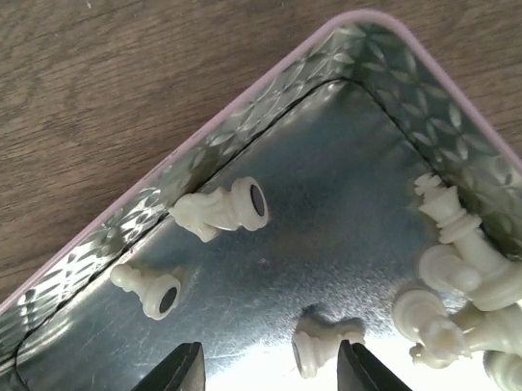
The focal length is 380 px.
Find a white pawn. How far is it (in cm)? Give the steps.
Position in the image: (157, 291)
Endpoints: (127, 264), (174, 308)
Apparent size = √((174 − 127)² + (308 − 264)²) = 64 px
Actual size ≈ 2.3 cm
Distance from the camera = focal length × actual size / apparent size = 380 × 2.3 / 64 = 13.7 cm
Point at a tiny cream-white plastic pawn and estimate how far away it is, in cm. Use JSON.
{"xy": [521, 377], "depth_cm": 11.7}
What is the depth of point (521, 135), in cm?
12.8
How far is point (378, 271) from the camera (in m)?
0.132
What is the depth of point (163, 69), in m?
0.139
